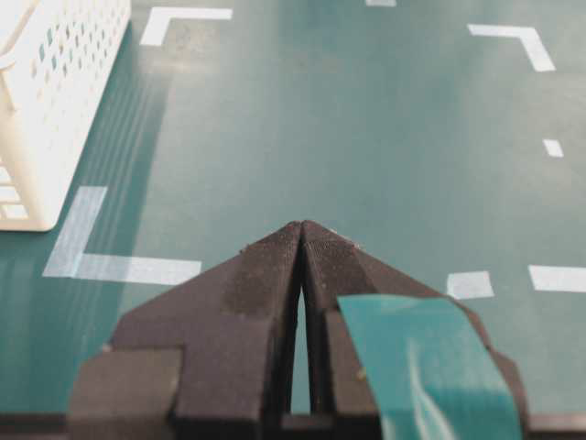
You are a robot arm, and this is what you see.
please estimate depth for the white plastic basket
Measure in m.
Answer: The camera is 0.332 meters from the white plastic basket.
